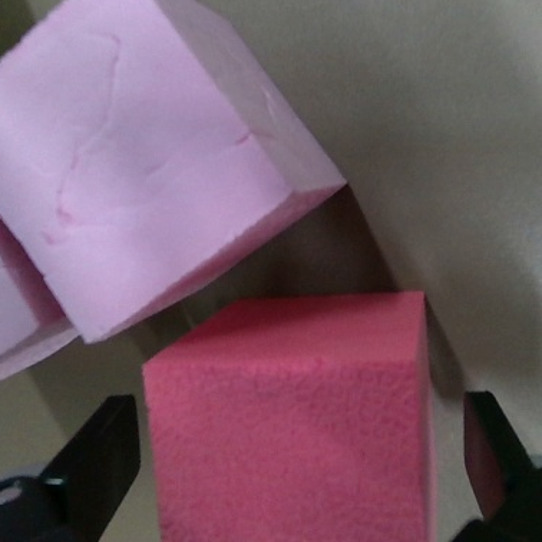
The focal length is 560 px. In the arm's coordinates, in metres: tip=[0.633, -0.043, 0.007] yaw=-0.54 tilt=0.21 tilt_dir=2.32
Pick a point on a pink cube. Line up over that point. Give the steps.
Pink cube: at (288, 409)
Where the gripper would land: (302, 402)
Error right in the picture ~ 0.010 m, after correcting for the viewing angle (in raw pixels, the point is left of the landing spot)
Error up in the picture ~ 0.020 m
Picture right, in the arm's axes = (cos(yaw), sin(yaw)) = (cos(-0.54), sin(-0.54)) = (0.858, -0.514)
Picture up, in the arm's axes = (-sin(yaw), cos(yaw)) = (0.514, 0.858)
Move = error right * picture right + error up * picture up = 0.010 * (0.858, -0.514) + 0.020 * (0.514, 0.858) = (0.019, 0.012) m
New position = tip + move = (0.633, -0.043) + (0.019, 0.012) = (0.652, -0.031) m
Length of the move = sqrt(0.019**2 + 0.012**2) = 0.022 m
Lined up before the move (within 0.02 m)? 0.022 >= 0.02, so no
